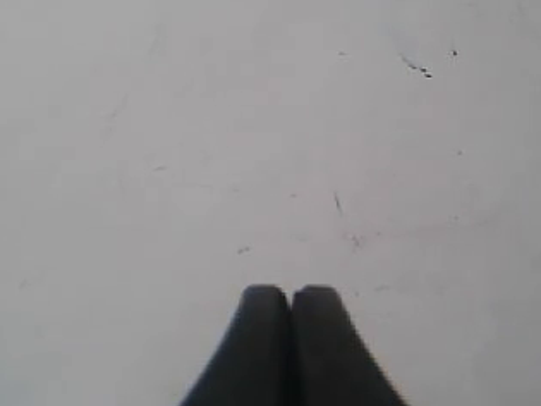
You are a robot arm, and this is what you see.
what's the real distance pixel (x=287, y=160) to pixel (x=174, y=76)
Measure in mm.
62 millimetres
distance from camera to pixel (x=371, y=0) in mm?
348 millimetres
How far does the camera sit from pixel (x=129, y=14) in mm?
350 millimetres
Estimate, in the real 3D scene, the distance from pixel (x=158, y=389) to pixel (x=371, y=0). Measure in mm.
183 millimetres
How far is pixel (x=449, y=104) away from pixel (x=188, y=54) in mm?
105 millimetres
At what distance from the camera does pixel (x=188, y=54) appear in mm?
334 millimetres
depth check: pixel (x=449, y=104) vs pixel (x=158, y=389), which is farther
pixel (x=449, y=104)
